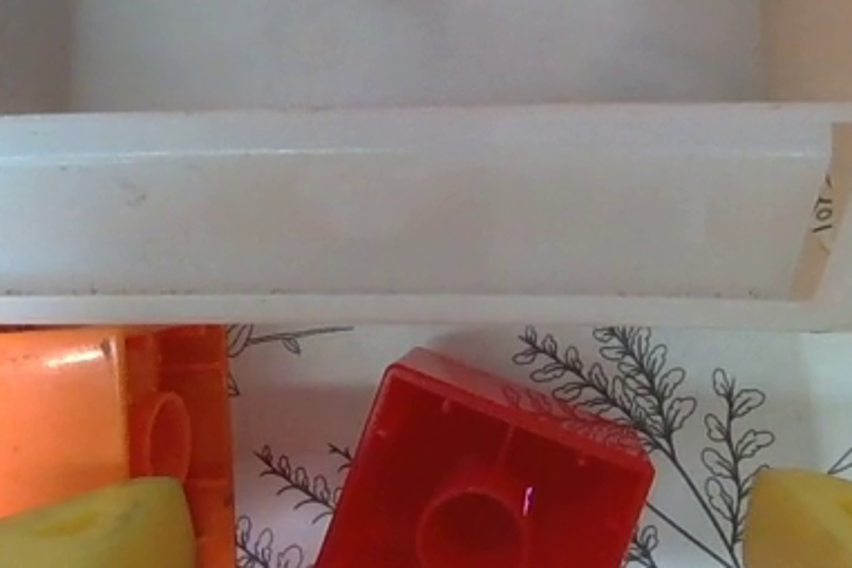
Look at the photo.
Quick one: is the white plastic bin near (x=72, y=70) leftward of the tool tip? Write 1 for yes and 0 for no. 1
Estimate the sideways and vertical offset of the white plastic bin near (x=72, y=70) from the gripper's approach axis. 2.3 inches left, 1.3 inches up.
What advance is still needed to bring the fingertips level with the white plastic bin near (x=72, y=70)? Roughly 2.1 inches.
